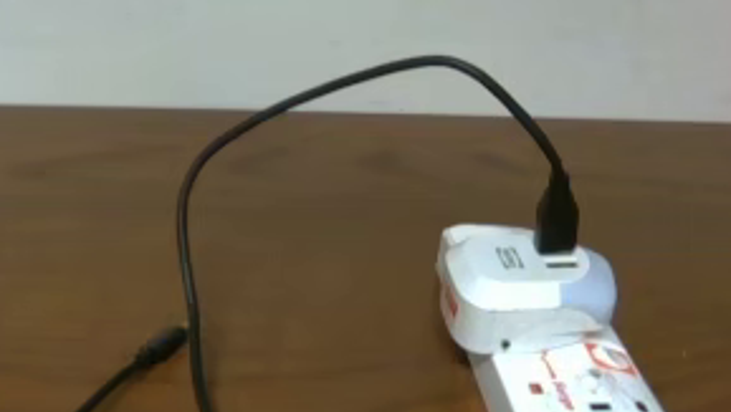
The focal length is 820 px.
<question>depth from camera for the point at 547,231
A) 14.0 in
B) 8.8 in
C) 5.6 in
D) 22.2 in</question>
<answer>A</answer>
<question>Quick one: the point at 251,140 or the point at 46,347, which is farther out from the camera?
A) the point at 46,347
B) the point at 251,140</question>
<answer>B</answer>
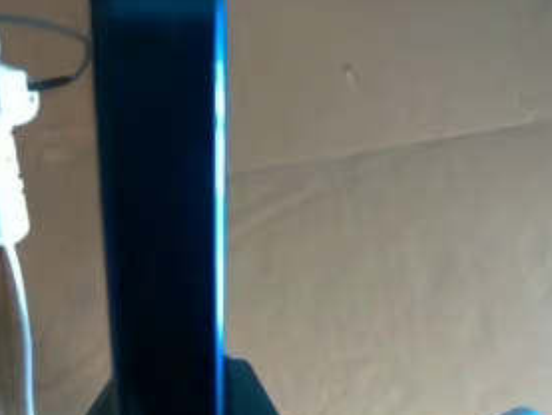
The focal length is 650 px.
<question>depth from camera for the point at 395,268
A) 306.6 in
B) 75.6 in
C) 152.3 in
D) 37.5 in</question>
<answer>D</answer>
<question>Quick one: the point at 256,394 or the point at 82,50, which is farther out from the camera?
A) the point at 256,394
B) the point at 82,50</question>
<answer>B</answer>
